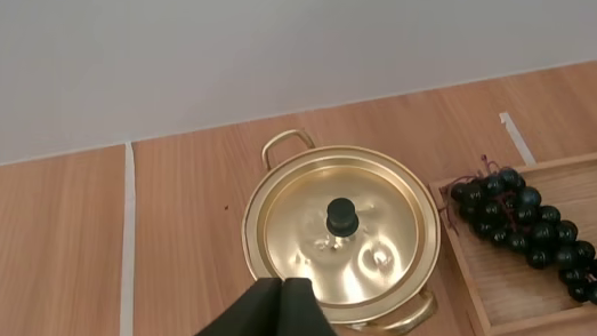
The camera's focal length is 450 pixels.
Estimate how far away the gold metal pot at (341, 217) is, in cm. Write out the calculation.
Physical size ≈ 16.9 cm
Edges: (246, 207), (437, 260)
Size in pixels = √((437 - 246)² + (260 - 207)²) = 198 px
Distance from the camera = focal length · physical size / size in pixels = 450 · 16.9 / 198 = 38.4 cm
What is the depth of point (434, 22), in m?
0.473
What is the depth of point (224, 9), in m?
0.407
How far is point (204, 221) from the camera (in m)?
0.470
